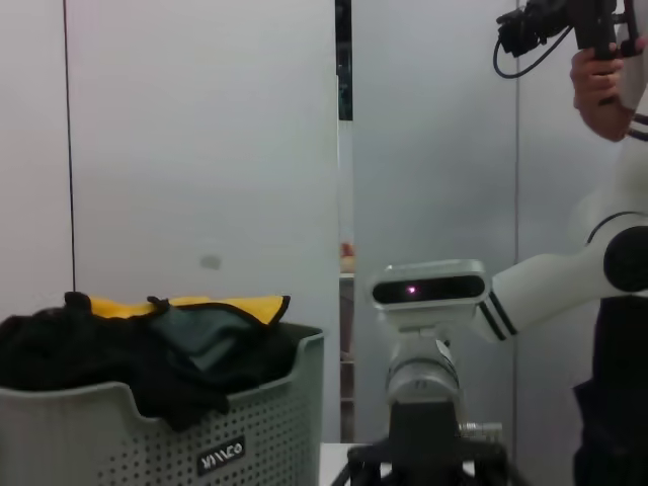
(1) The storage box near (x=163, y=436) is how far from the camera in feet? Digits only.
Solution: 1.7
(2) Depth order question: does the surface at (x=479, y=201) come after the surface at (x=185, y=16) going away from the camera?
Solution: Yep
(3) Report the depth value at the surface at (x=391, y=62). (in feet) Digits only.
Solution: 4.9
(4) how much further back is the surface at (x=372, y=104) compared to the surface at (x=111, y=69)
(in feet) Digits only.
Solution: 2.0
